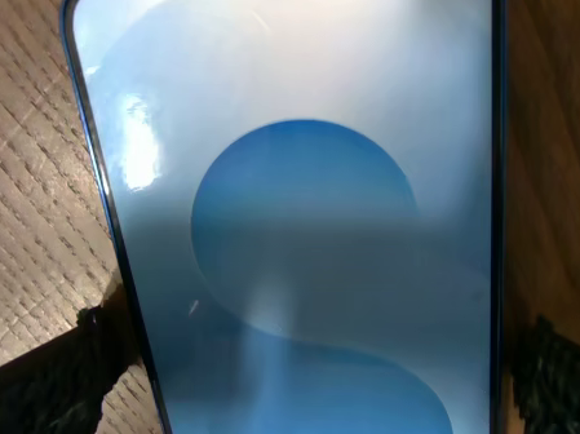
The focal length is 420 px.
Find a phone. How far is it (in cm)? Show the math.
Location: (291, 89)
Edges: (103, 201), (501, 201)
Span in pixels = 501 - 103 = 398 px
Physical span ≈ 7.6 cm
Depth = focal length × physical span / span in pixels = 420 × 7.6 / 398 = 8.0 cm
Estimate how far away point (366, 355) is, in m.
0.089
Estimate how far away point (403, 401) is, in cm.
9.2
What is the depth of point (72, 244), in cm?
8.9
